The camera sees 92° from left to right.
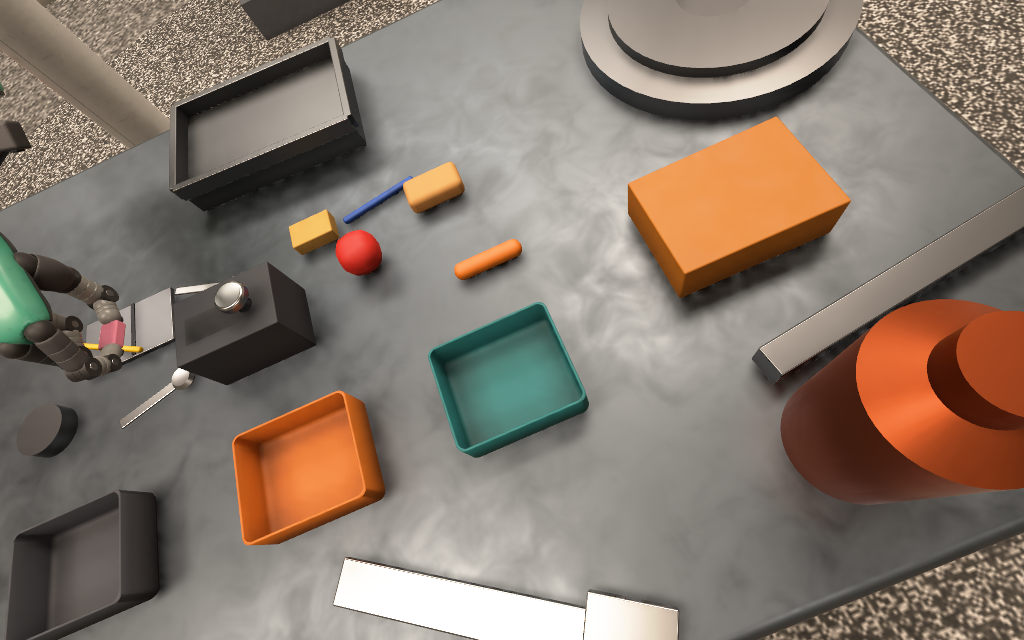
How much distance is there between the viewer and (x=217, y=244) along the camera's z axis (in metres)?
0.743

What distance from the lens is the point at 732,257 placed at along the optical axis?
0.510 m

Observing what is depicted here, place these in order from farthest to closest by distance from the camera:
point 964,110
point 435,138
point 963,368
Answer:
point 964,110, point 435,138, point 963,368

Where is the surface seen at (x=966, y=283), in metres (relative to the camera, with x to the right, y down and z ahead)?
(0.456, -0.037, 0.499)

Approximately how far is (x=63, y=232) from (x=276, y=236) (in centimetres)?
42.1

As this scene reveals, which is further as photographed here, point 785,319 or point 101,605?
point 101,605

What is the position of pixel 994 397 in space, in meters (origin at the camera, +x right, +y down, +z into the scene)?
(0.251, 0.040, 0.259)

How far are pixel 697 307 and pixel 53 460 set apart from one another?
2.756ft

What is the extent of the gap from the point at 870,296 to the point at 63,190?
1219mm

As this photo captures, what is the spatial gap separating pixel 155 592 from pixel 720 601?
591 mm

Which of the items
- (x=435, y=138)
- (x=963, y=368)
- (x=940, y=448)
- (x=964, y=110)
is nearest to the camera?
(x=963, y=368)

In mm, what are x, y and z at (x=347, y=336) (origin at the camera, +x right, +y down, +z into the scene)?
(-209, 21, 632)

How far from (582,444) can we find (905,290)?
345mm

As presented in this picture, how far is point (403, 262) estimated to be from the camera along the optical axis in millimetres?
658

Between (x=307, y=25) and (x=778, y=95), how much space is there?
8.026 ft

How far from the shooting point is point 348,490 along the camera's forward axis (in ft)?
1.797

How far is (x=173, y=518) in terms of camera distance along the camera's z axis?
1.924 ft

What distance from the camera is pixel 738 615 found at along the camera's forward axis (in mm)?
435

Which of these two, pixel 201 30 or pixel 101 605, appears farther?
pixel 201 30

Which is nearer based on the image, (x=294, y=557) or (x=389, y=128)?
(x=294, y=557)

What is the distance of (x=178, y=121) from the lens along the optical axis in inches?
31.05

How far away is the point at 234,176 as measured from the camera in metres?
0.729

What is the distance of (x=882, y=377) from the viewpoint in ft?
1.024
